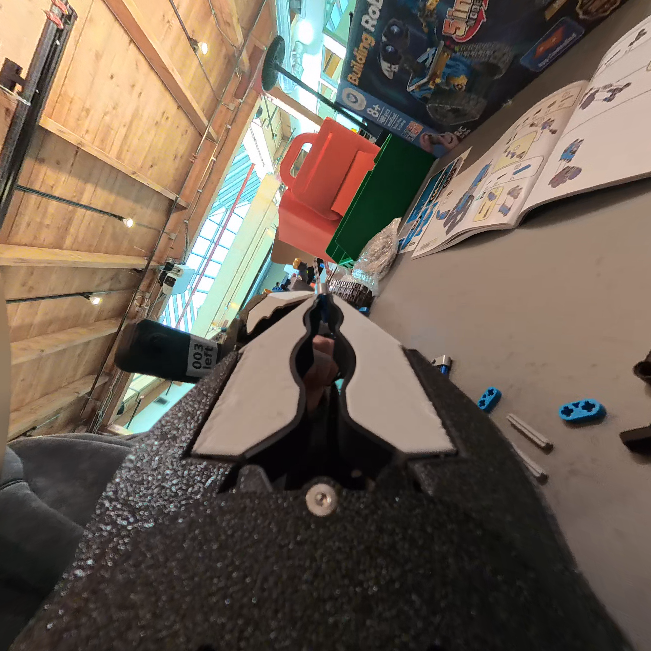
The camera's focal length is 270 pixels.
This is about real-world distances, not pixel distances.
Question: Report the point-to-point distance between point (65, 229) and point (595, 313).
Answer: 466.7 centimetres.

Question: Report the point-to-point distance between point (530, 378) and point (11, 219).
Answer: 420.4 centimetres.

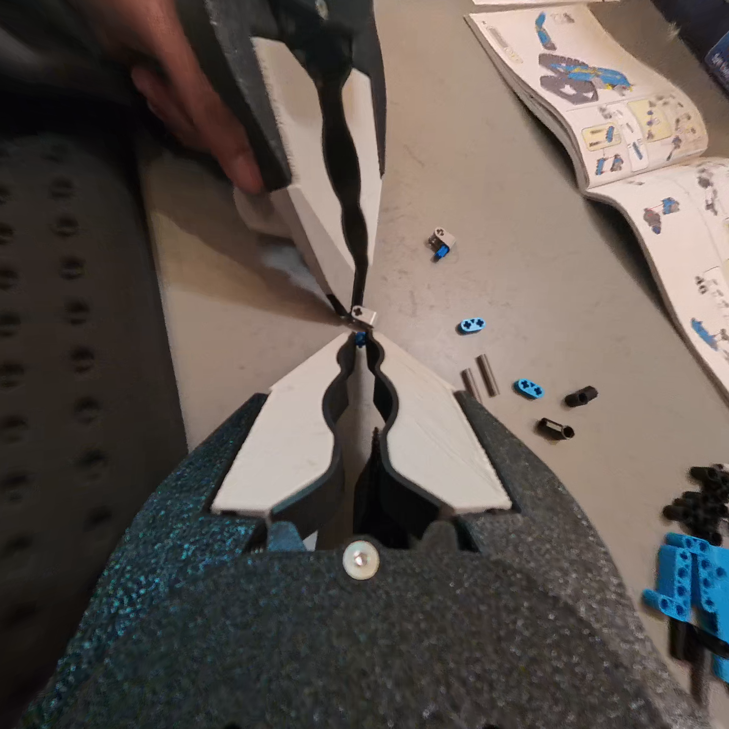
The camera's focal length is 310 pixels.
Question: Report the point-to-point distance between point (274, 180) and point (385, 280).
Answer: 8.2 centimetres.

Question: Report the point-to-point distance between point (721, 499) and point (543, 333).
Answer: 12.4 centimetres.

